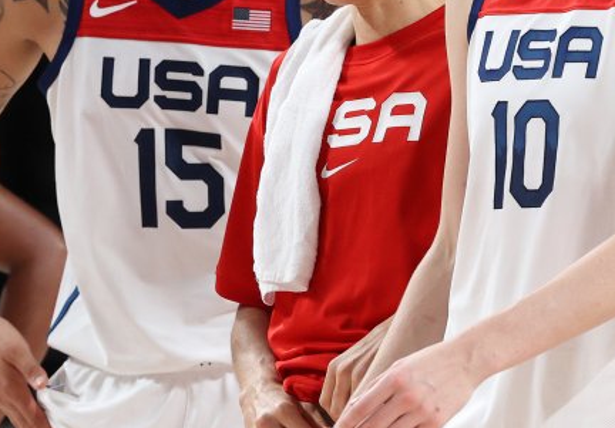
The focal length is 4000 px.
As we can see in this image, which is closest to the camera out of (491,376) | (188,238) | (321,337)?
(491,376)

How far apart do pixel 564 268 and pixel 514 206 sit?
19 cm

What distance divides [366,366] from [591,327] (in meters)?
1.07

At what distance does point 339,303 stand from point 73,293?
67.3 inches

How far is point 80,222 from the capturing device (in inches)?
322

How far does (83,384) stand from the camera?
821 cm

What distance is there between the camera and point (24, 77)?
28.6 feet

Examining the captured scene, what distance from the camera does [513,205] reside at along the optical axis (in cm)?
589

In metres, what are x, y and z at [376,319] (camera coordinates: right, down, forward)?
(0.12, 0.18, 6.75)

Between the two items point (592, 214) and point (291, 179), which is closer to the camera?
point (592, 214)

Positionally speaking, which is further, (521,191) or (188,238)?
(188,238)

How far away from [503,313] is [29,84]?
57.2 feet

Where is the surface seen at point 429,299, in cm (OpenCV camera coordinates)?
(19, 14, 633)

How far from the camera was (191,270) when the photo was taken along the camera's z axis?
26.5ft

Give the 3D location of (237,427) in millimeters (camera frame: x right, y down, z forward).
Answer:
(-140, 423, 7935)

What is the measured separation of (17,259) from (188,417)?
1.61 m

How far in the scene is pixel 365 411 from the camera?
534cm

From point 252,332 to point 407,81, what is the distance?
0.59 metres

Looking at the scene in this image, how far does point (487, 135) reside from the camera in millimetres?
5988

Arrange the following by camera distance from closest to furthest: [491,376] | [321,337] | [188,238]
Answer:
[491,376] < [321,337] < [188,238]

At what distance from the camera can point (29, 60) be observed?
8.63 meters

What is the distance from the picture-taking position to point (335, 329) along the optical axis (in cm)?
679

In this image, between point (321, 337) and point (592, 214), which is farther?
point (321, 337)
